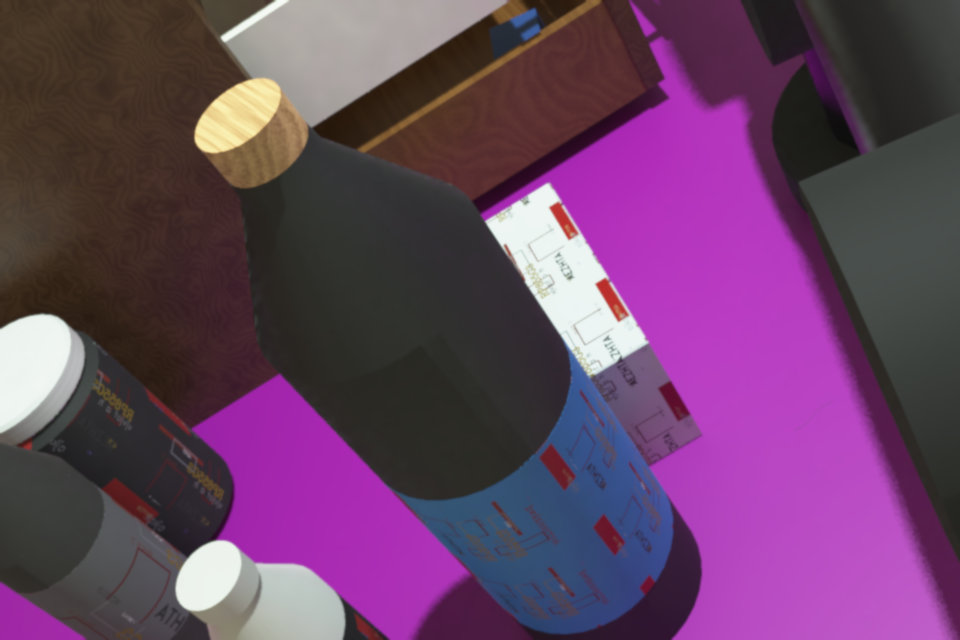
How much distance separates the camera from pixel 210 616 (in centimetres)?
50.8

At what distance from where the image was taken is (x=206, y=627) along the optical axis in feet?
2.177

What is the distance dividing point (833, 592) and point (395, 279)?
10.32 inches

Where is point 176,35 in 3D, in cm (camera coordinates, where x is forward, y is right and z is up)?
(63.5, -14.7, 13.8)

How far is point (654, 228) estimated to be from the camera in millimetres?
729

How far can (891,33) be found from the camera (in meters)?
0.331

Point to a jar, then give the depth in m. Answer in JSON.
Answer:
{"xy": [109, 430], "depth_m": 0.662}

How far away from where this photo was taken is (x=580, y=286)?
616mm

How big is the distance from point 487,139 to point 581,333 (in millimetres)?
203

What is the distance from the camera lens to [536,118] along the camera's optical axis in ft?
2.509

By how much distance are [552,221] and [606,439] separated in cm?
17.5

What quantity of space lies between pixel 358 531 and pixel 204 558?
0.178 metres

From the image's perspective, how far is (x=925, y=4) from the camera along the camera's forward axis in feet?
1.067

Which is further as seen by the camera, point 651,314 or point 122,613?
point 651,314

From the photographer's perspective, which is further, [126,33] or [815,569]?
[126,33]

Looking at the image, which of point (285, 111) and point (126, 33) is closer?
point (285, 111)

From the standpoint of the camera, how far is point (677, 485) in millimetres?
621

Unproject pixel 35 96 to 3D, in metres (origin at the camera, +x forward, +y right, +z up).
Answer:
(0.631, -0.214, 0.108)
